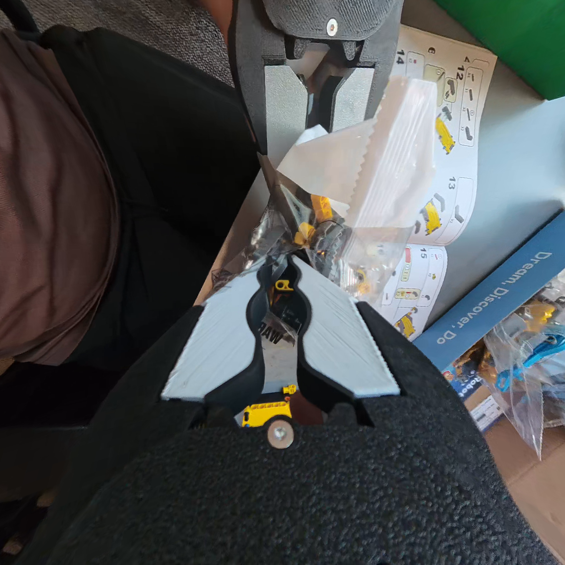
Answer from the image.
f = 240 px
How far is the point at (245, 148) from me, looking through this camera? (in centimetres)
32.4 centimetres
What is the Euclidean distance between the point at (23, 286) and the point at (365, 374)? (in centimetres)
28.4 centimetres
At what distance from the camera does the point at (242, 305) appear? (in centimetres)
9.5 centimetres
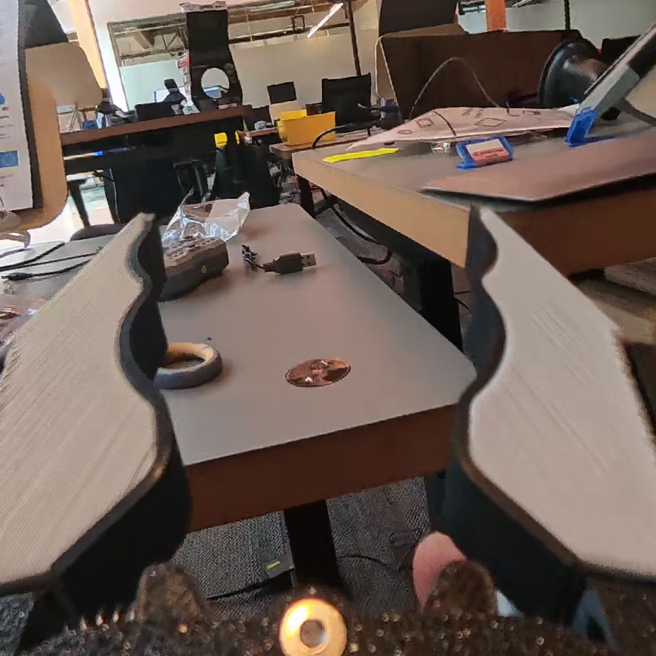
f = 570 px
How far is the point at (146, 407) from me, looking through this camera? (in centimetres)
8.1 centimetres
What is the Euclidean distance between the point at (146, 407) and the point at (195, 116)? (in centimetres)
196.5 centimetres
At what distance from the camera does the point at (465, 57) appear? (in centimetres)
92.2 centimetres
